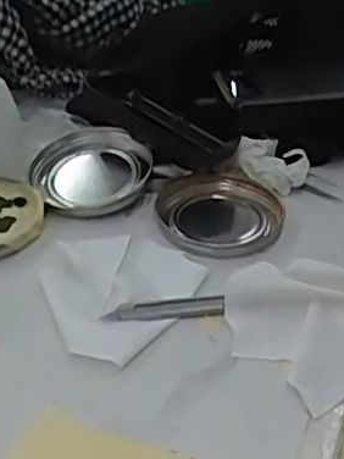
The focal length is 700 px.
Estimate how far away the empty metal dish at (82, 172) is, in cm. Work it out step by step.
Edge pixels: (28, 171), (152, 171)
True size ≈ 8.0 cm
Size in the image = 152 − 28 = 124 px
Depth = focal length × true size / size in the image = 700 × 8.0 / 124 = 45.2 cm
